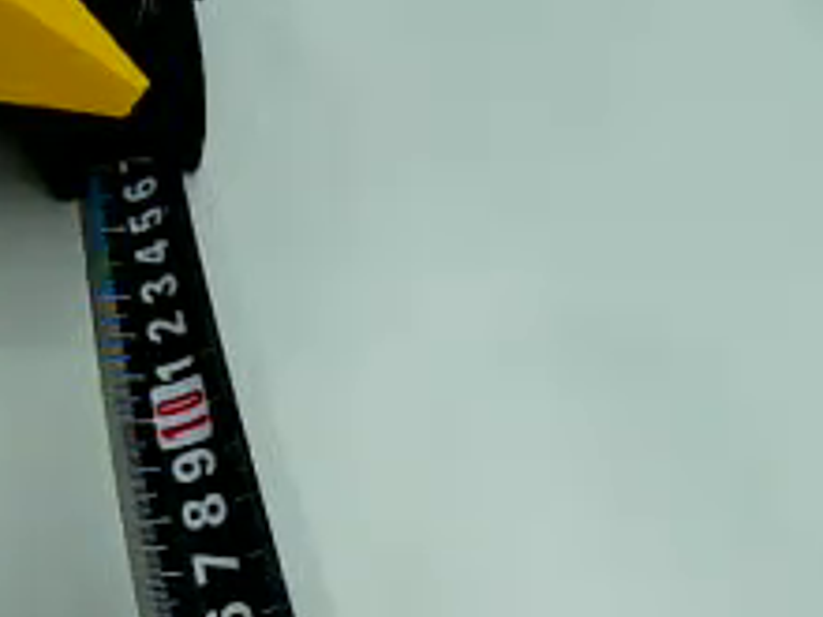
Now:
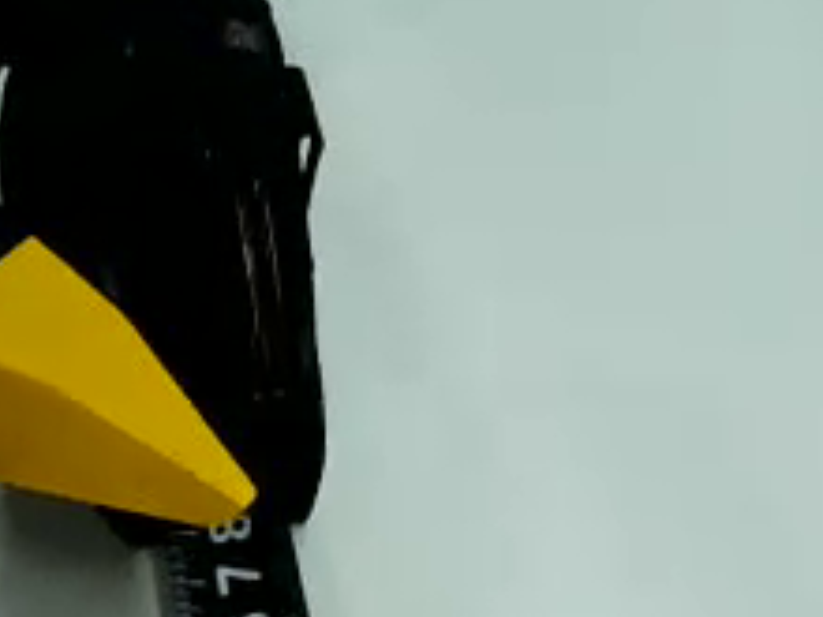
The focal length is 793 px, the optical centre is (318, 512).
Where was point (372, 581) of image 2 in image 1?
[267, 223]
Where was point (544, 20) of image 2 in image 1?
out of view
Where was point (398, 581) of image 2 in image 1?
[289, 222]
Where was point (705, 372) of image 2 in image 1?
[561, 92]
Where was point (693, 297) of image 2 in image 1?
[555, 44]
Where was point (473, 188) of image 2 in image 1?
out of view
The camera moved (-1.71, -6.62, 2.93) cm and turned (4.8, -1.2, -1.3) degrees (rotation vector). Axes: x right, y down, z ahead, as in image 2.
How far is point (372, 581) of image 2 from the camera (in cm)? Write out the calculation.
In image 1: (267, 223)
Lens distortion: too large to triangulate
Estimated depth ≈ 15.2 cm
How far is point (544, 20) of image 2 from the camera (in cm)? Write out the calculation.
In image 1: out of view, so can't triangulate
Estimated depth ≈ 22.8 cm
